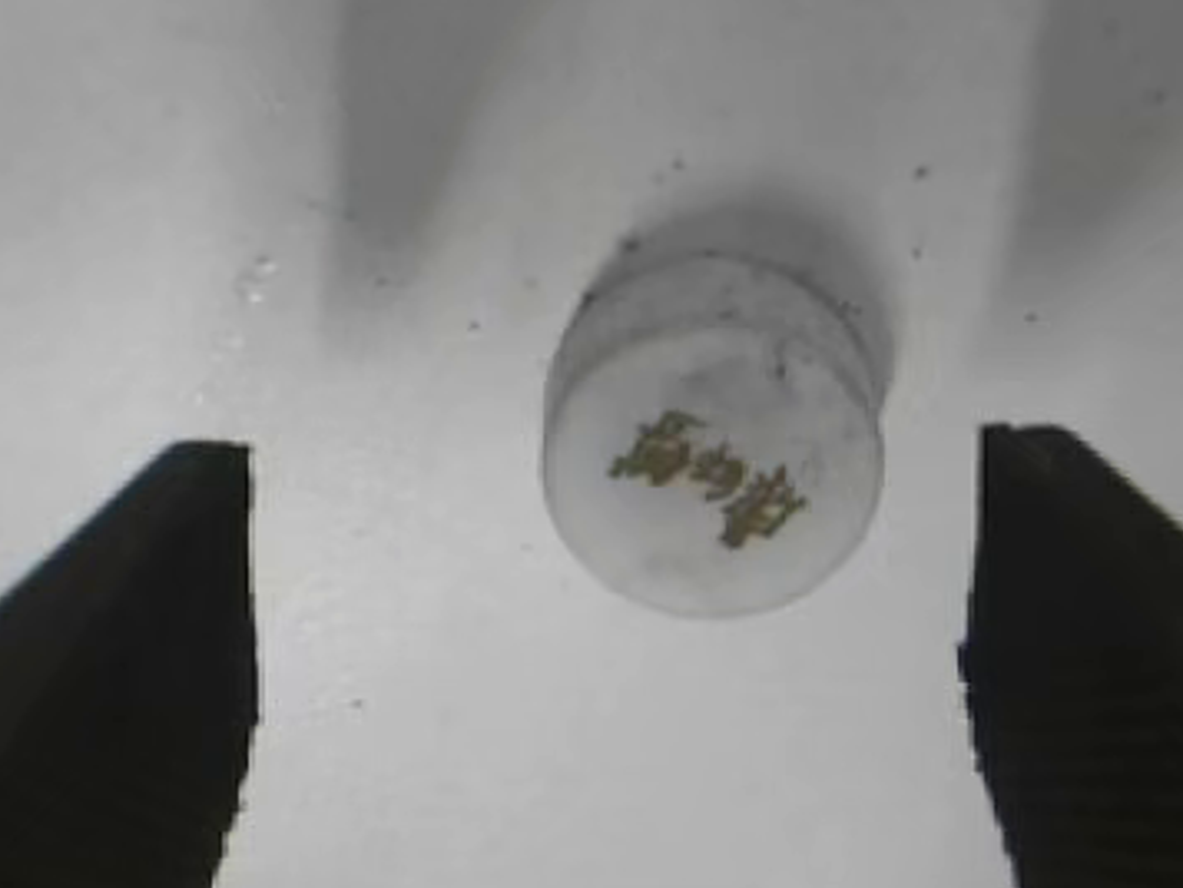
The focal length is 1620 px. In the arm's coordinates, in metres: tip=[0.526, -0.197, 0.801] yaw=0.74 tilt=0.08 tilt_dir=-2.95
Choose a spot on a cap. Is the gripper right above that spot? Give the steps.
Cap: at (714, 435)
Going straight down, the gripper lands at: (625, 474)
Error right in the image ≈ 0.008 m
Error up in the image ≈ 0.004 m
Image right, in the arm's axes = (cos(yaw), sin(yaw)) = (cos(0.74), sin(0.74)) = (0.738, 0.674)
Image up, in the arm's axes = (-sin(yaw), cos(yaw)) = (-0.674, 0.738)
Move = error right × image right + error up × image up = 0.008 × (0.738, 0.674) + 0.004 × (-0.674, 0.738) = (0.003, 0.008) m
Target = tip + move = (0.526, -0.197) + (0.003, 0.008) = (0.529, -0.189) m
Length of the move = √(0.003² + 0.008²) = 0.009 m
Lined up (within 0.02 m)? 0.009 < 0.02, so yes
